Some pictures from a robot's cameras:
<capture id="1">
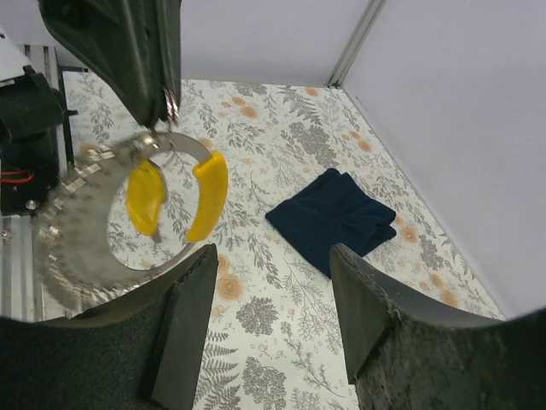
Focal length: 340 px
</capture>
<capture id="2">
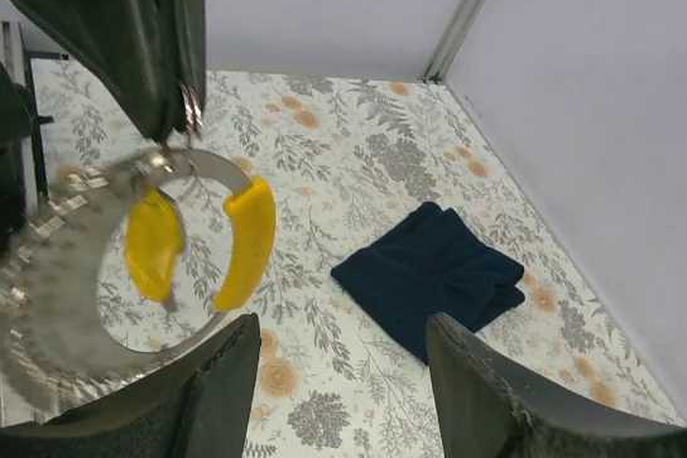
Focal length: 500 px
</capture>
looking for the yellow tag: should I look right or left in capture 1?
Left.
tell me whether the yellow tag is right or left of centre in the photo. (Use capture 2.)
Left.
